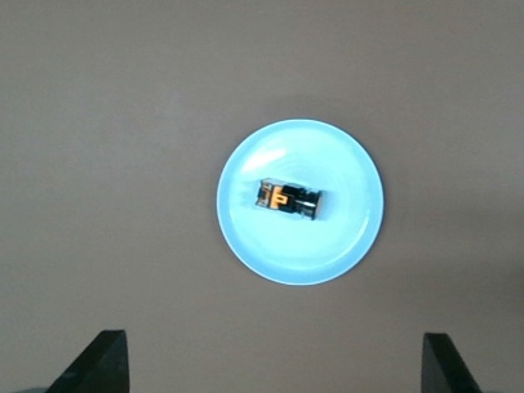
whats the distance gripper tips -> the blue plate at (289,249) approx. 41.1cm
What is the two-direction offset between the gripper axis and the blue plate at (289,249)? left by 0.9cm / down by 6.3cm
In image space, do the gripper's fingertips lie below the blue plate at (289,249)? yes
